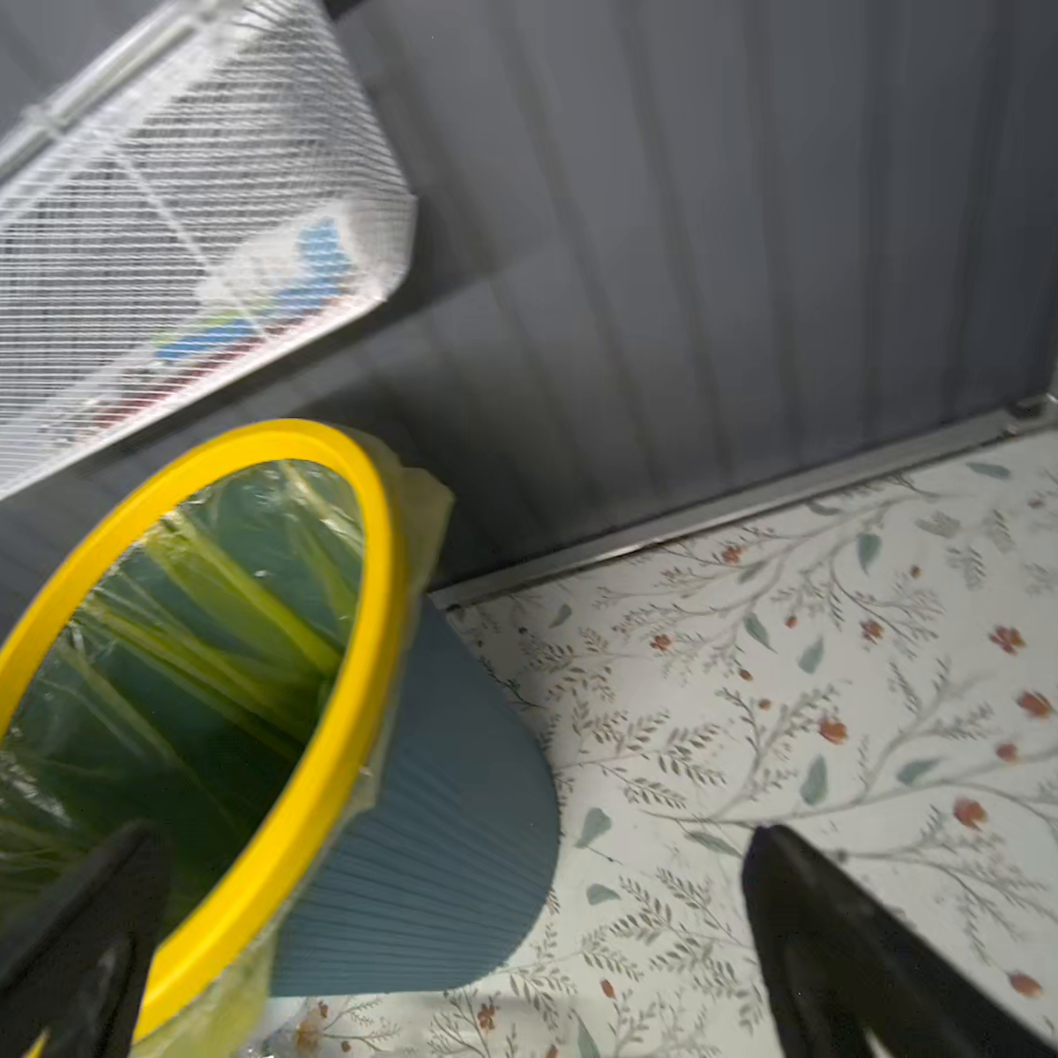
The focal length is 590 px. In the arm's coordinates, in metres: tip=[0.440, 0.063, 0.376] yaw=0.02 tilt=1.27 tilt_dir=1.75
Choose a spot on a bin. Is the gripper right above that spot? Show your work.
Bin: at (385, 879)
Where the gripper would land: (743, 1042)
Error right in the image ≈ -0.111 m
Error up in the image ≈ 0.044 m
Image right, in the arm's axes = (cos(yaw), sin(yaw)) = (cos(0.02), sin(0.02)) = (1.000, 0.020)
Image up, in the arm's axes = (-sin(yaw), cos(yaw)) = (-0.020, 1.000)
Move = error right × image right + error up × image up = -0.111 × (1.000, 0.020) + 0.044 × (-0.020, 1.000) = (-0.112, 0.042) m
New position = tip + move = (0.440, 0.063) + (-0.112, 0.042) = (0.328, 0.105) m
Distance to move = √((-0.112)² + 0.042²) = 0.120 m
Lined up (within 0.02 m)? 0.120 ≥ 0.02, so no
